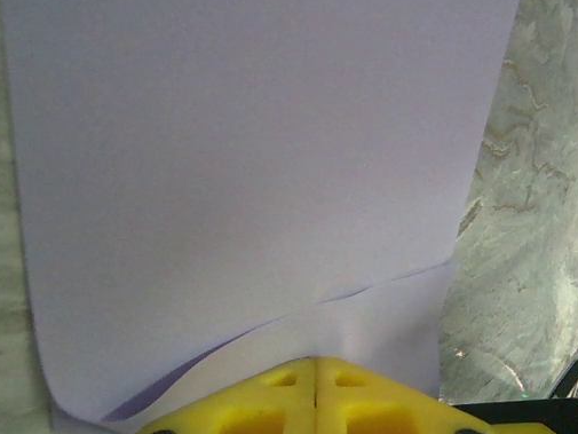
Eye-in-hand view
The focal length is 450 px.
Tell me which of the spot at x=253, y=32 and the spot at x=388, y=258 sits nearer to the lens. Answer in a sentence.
The spot at x=253, y=32 is closest.

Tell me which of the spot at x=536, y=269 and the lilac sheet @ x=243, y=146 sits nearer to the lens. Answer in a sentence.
The lilac sheet @ x=243, y=146 is closest.

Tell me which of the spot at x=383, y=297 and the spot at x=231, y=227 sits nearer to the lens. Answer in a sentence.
The spot at x=231, y=227 is closest.

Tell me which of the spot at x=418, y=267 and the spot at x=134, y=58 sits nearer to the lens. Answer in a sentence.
The spot at x=134, y=58 is closest.

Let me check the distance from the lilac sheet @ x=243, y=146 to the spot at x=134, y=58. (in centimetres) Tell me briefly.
1.9 cm

